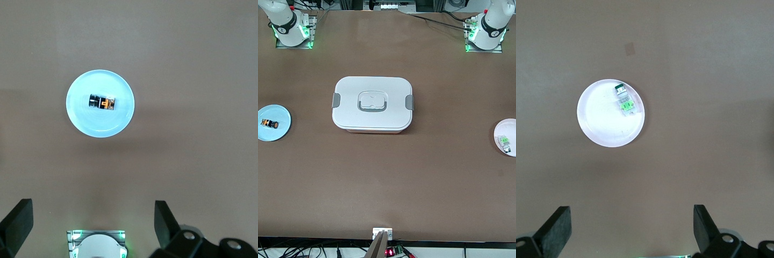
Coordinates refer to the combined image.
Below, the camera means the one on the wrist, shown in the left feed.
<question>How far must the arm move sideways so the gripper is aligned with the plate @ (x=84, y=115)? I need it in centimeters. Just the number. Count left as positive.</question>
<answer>5.6</answer>
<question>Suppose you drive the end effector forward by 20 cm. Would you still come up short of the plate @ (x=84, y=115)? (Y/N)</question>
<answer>Y</answer>
